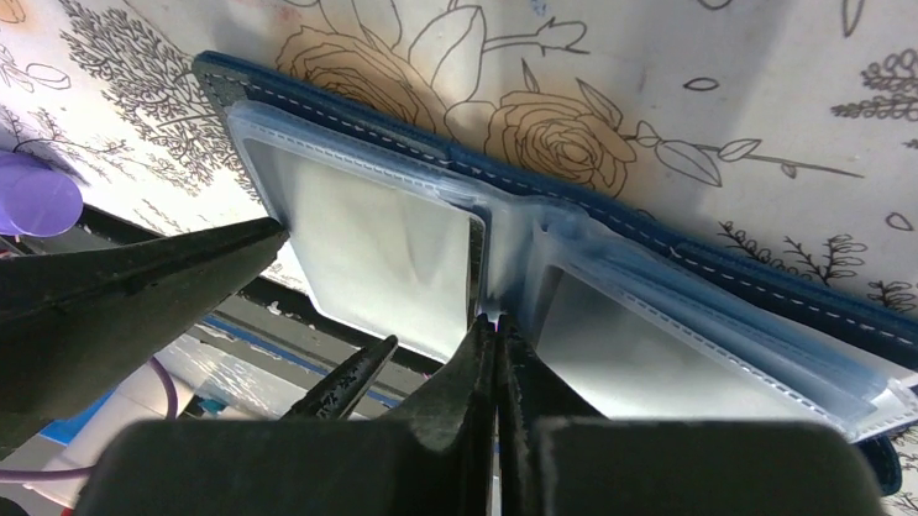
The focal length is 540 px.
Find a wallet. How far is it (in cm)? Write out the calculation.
Position in the image: (442, 238)
Opposite edges: (249, 175), (910, 423)
Apparent size = √((910 − 249)² + (423 − 175)²) = 706 px
True size ≈ 15.0 cm
Depth = focal length × true size / apparent size = 540 × 15.0 / 706 = 11.5 cm
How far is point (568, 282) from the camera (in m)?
0.107
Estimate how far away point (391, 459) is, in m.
0.032
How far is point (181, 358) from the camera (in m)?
0.487
